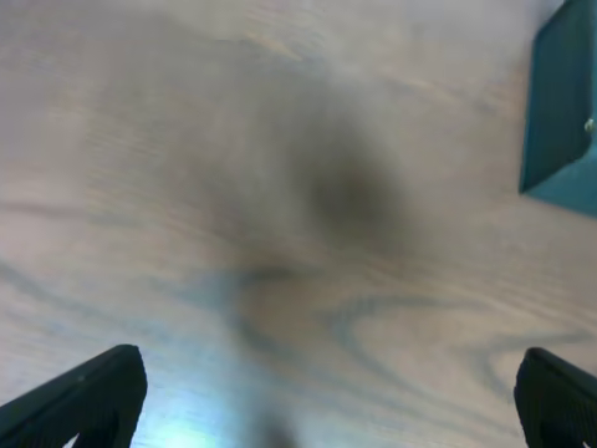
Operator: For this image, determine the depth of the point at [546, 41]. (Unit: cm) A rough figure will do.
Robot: Its depth is about 36 cm.
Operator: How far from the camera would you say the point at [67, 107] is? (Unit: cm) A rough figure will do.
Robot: 32 cm, roughly.
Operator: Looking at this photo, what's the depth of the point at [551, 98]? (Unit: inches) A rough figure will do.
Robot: 13 in.
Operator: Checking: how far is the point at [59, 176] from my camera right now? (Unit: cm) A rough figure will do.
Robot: The point at [59, 176] sits about 30 cm away.
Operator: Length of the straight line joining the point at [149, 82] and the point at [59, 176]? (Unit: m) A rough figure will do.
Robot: I get 0.10 m.
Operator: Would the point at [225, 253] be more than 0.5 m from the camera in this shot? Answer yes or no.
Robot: no
